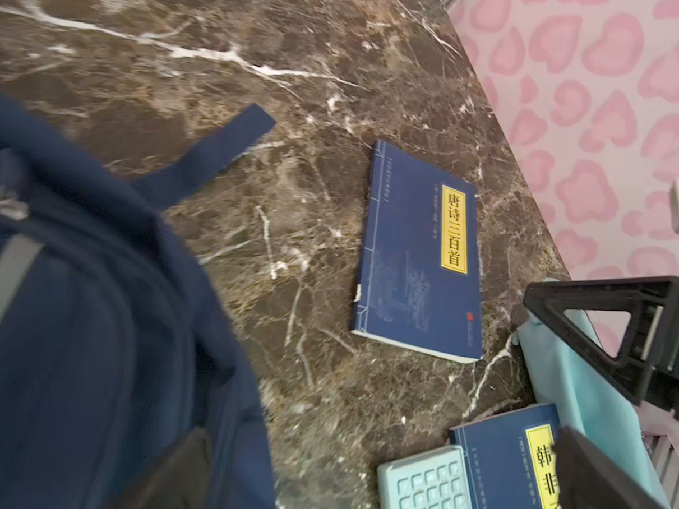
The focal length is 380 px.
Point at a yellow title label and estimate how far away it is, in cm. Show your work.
Position in the image: (453, 206)
Opposite edges: (454, 189), (454, 271)
Size in the image = 271 - 189 = 82 px
Real size ≈ 9.0 cm
Depth = focal length · real size / size in the image = 380 · 9.0 / 82 = 41.7 cm
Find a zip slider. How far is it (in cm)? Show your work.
Position in the image: (8, 167)
Opposite edges: (9, 149), (9, 217)
Size in the image = 217 - 149 = 68 px
Real size ≈ 3.0 cm
Depth = focal length · real size / size in the image = 380 · 3.0 / 68 = 16.8 cm
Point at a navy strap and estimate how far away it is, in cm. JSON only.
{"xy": [180, 178], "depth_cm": 26.5}
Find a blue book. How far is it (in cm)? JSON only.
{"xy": [419, 281], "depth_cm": 35.3}
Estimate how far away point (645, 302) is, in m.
0.206
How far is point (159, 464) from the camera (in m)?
0.079
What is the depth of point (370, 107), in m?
0.412
